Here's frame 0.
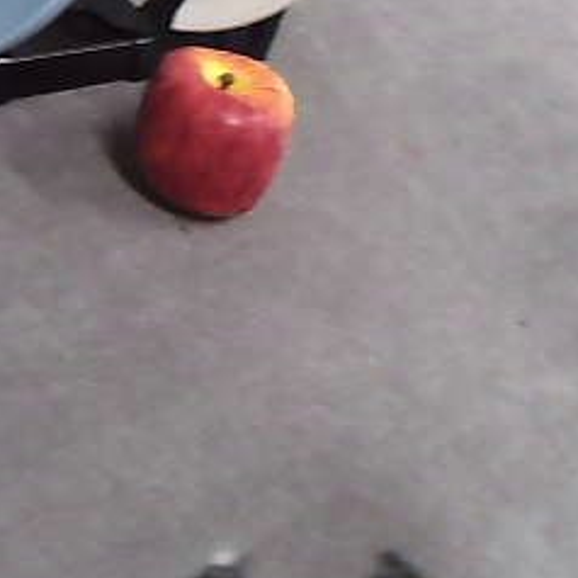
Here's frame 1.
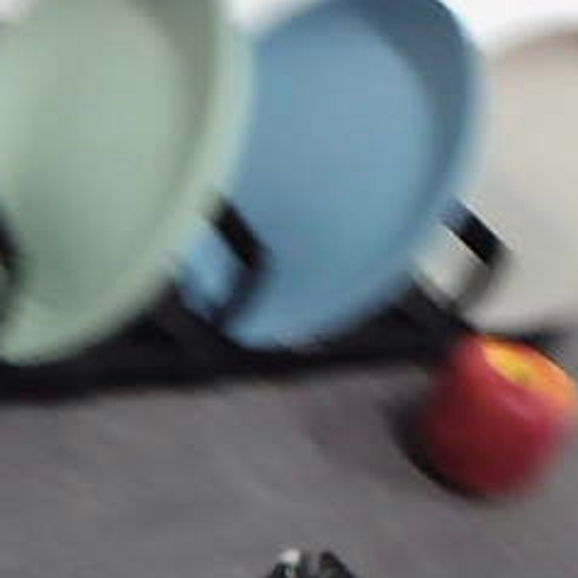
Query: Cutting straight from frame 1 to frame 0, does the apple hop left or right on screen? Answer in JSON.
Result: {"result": "left"}
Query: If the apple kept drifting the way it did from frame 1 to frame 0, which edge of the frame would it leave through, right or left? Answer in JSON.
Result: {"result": "left"}
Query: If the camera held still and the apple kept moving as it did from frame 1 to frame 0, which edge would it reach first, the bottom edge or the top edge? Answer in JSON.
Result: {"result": "the top edge"}
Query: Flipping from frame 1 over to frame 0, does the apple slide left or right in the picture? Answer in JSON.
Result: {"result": "left"}
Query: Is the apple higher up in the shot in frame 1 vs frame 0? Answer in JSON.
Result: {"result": "no"}
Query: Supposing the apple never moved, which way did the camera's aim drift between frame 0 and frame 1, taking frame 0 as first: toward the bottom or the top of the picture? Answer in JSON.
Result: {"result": "the top"}
